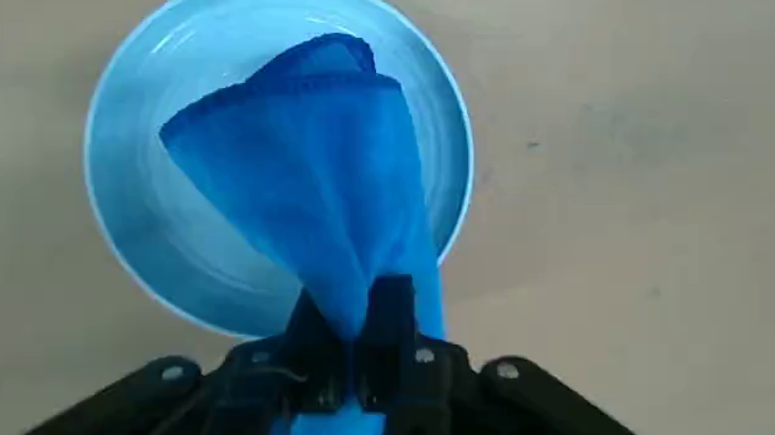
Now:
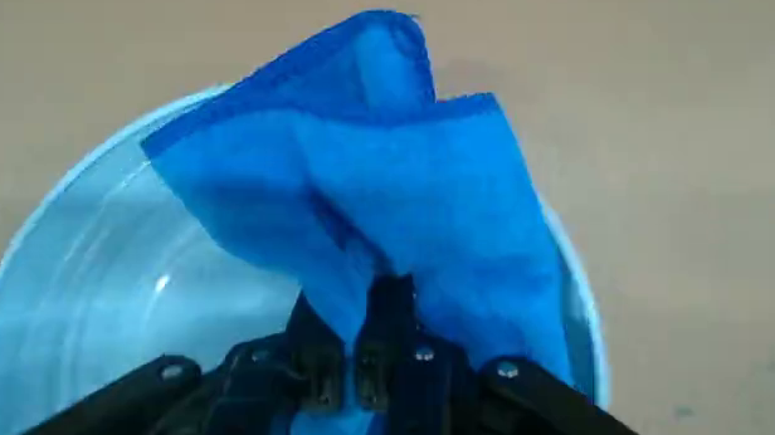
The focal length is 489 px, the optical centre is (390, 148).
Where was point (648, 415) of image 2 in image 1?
[508, 149]
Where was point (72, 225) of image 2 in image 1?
[120, 103]
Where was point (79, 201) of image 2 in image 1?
[119, 87]
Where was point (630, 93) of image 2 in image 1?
out of view
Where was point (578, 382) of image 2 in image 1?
[457, 137]
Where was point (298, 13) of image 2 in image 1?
out of view
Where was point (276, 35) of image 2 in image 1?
out of view
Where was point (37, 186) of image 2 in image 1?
[81, 81]
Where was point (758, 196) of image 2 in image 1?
out of view
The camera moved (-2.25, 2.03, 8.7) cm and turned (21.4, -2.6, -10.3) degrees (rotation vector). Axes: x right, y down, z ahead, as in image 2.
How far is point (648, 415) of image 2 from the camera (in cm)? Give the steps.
Match in image 1: (508, 149)
Lens distortion: small
With the camera's turn undone = (508, 149) rotated by (-21.4, 2.6, 10.3) degrees = (523, 367)
Shift in x = 523 − 648 = -125 px
Pixels from centre = 523 − 390 = 133 px
Depth = (focal length × move right − pixels from centre × move ahead) ÷ shift = (489 × (-2.25) − 133 × 8.7) ÷ (-125) = (-1100.25 − 1157.1) ÷ (-125) = -2257.35 ÷ (-125) = 18.1 cm
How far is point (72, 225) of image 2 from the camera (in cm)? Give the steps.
Match in image 1: (120, 103)
Lens distortion: small
With the camera's turn undone = (120, 103) rotated by (-21.4, 2.6, 10.3) degrees = (140, 241)
Shift in x = 140 − 72 = 68 px
Pixels from centre = 140 − 390 = -250 px
Depth = (focal length × move right − pixels from centre × move ahead) ÷ shift = (489 × (-2.25) − (-250) × 8.7) ÷ 68 = (-1100.25 − (-2175)) ÷ 68 = 1074.75 ÷ 68 = 15.8 cm
